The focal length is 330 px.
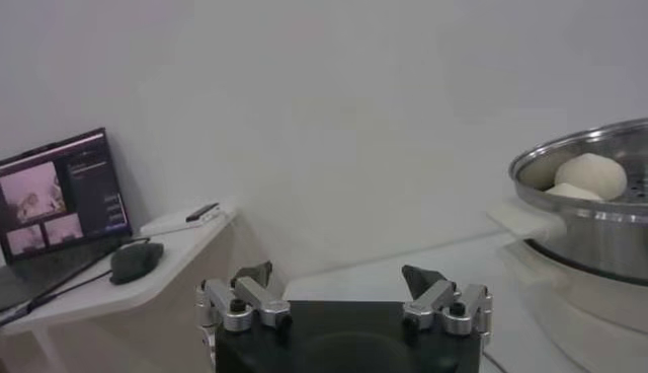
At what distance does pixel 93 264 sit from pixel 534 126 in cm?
89.0

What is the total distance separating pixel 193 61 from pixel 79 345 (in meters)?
0.839

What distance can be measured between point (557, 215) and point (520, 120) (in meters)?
0.393

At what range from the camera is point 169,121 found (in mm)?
731

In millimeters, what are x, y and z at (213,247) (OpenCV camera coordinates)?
(-267, 142, 789)

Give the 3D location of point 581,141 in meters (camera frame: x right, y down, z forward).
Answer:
(0.353, -0.064, 0.454)

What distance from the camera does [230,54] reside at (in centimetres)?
68.1

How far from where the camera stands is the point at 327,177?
71.7cm

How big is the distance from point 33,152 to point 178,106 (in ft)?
1.263

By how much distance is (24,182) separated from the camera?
789 mm

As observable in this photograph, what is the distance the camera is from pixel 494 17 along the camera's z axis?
609 millimetres

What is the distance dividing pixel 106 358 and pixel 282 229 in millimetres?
654

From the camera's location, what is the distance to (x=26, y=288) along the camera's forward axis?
57.5 cm

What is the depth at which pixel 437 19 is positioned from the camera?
0.621 m

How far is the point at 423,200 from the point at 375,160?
0.133m

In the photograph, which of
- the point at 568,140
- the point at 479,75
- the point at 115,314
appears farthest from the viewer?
the point at 115,314

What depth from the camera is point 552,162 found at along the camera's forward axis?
1.506ft

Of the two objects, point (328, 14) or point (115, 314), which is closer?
point (328, 14)

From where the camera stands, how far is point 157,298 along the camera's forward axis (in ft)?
2.776

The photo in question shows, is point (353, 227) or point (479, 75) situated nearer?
point (479, 75)

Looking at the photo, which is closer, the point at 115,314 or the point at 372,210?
the point at 372,210

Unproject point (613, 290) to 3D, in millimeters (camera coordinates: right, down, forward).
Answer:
(260, 92, 298)

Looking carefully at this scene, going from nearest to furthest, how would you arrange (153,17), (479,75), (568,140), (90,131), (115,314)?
(568,140)
(479,75)
(153,17)
(90,131)
(115,314)
